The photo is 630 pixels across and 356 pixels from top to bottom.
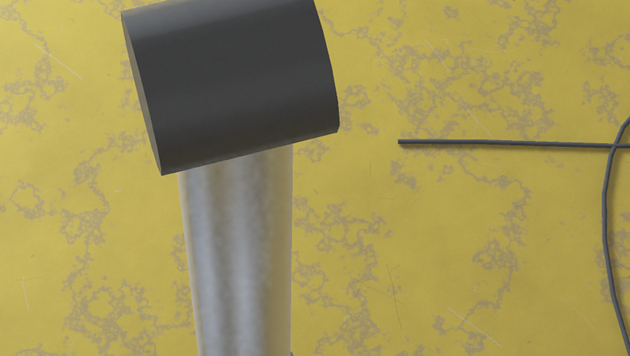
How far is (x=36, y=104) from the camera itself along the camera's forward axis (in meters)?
1.604

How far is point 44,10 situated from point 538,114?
1.177 feet

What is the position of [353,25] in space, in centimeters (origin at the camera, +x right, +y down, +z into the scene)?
(2.7, -10.8, 163.0)

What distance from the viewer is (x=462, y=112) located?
5.257 feet

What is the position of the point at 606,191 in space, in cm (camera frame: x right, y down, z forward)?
(20.0, 0.9, 157.5)

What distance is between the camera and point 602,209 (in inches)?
61.83

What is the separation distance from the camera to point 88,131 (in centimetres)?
159.6

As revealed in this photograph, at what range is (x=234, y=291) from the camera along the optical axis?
1.063m

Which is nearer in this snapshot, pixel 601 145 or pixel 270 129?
pixel 270 129

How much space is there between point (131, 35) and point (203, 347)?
0.351 m

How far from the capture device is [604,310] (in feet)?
5.064

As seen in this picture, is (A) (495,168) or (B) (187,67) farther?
(A) (495,168)

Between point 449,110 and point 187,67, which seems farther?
point 449,110

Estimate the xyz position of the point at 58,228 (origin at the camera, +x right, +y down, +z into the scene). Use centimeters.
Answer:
(-17.5, 3.4, 156.7)

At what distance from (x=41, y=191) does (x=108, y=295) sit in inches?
3.58

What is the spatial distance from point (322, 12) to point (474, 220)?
7.53 inches

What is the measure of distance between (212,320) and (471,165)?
50.1 cm

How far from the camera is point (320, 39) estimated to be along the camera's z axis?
85.9 centimetres

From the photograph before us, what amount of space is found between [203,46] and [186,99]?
0.82 inches

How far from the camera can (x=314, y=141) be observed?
62.73 inches

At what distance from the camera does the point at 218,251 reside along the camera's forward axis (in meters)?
1.013
